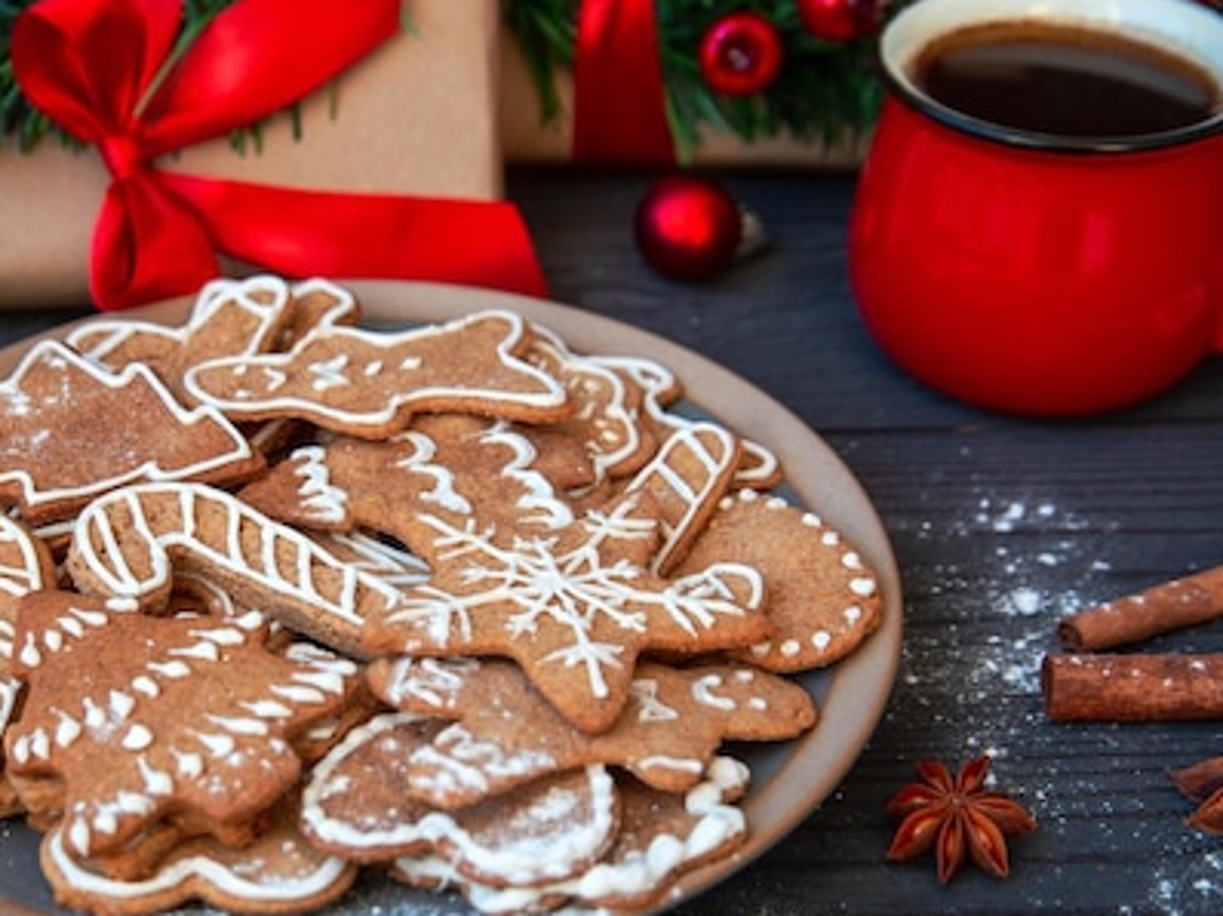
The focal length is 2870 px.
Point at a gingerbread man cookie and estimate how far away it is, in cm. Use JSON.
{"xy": [388, 376], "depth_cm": 67.9}
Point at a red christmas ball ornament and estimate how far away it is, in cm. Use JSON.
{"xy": [689, 229], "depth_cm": 79.6}
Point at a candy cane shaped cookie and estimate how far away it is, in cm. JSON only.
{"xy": [222, 557], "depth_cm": 62.8}
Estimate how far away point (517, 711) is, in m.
0.593
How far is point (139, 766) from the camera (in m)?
0.579
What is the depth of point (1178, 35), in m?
0.726
